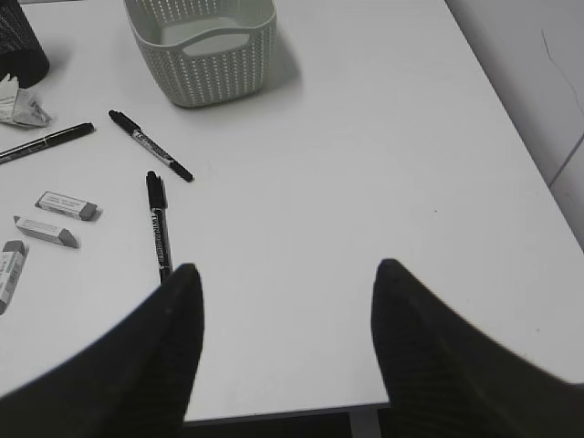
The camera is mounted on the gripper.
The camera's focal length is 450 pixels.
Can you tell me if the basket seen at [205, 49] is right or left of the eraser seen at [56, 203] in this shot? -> Right.
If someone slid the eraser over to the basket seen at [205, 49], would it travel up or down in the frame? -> Up.
